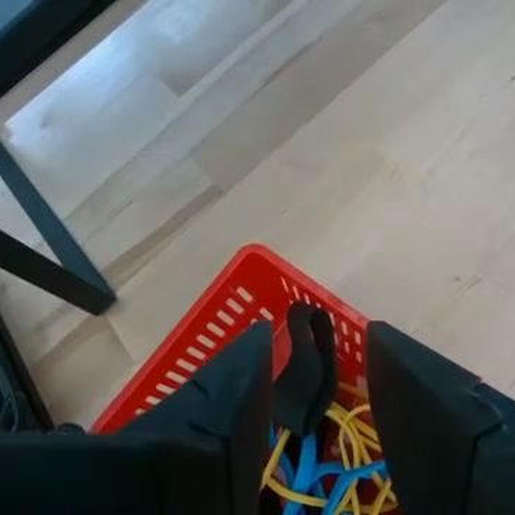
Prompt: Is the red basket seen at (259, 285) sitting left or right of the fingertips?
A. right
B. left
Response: B

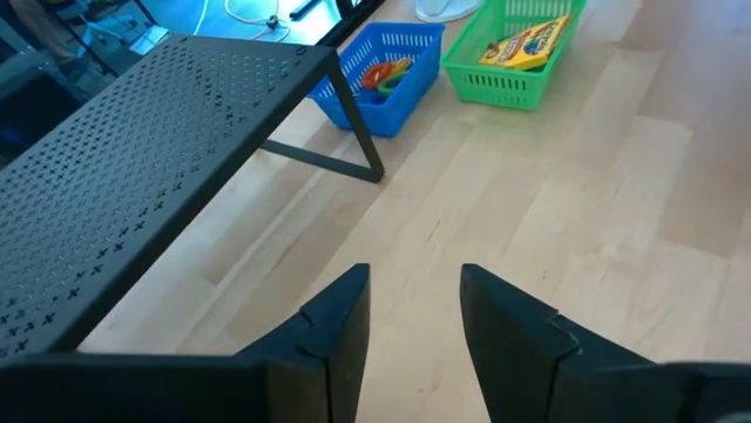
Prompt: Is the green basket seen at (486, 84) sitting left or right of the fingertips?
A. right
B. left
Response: A

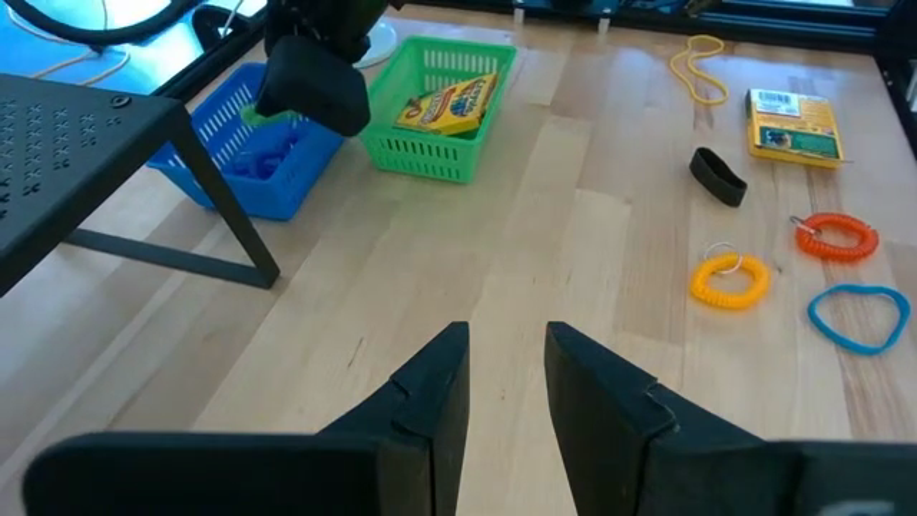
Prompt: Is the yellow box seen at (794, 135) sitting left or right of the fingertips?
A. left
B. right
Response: B

